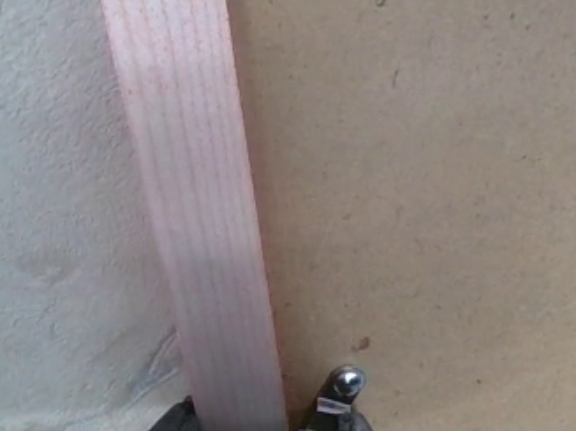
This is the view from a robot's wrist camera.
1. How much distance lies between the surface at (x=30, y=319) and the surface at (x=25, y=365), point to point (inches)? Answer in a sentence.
The distance is about 0.4 inches.
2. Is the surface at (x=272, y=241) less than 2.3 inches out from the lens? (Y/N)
N
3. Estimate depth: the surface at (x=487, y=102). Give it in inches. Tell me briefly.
5.2 inches from the camera.
